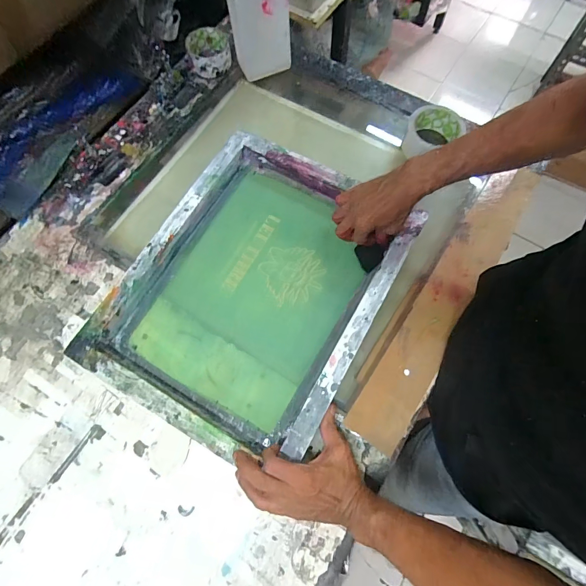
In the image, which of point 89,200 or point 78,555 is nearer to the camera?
point 78,555

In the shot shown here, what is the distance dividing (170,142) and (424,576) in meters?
0.72

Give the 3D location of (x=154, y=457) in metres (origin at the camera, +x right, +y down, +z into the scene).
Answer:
(-0.189, 0.224, 0.484)

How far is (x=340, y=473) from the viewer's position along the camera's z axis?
1.406ft

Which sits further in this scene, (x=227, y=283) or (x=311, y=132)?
(x=311, y=132)

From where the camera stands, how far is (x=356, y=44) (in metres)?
1.47

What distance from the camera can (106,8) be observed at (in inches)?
28.62

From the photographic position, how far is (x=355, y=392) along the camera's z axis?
0.52 m

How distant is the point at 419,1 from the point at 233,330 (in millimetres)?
1776

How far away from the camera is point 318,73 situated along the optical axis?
2.240ft

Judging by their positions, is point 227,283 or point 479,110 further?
point 479,110

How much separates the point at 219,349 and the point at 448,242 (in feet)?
1.32

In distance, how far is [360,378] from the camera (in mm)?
517

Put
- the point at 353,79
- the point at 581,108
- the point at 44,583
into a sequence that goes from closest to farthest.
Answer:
the point at 581,108 → the point at 44,583 → the point at 353,79

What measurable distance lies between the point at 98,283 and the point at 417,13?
1800mm

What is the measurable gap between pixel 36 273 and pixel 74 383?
0.20m

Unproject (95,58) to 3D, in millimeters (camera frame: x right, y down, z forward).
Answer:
(-444, -528, 781)

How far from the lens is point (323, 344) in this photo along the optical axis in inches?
20.73

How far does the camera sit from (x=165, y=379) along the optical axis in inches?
20.18

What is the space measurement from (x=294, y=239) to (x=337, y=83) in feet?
1.17

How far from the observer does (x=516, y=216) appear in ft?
1.87

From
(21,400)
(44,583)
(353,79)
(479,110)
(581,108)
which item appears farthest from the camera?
(479,110)

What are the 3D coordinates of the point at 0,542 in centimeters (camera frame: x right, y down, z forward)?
(-37.1, 31.7, 45.4)
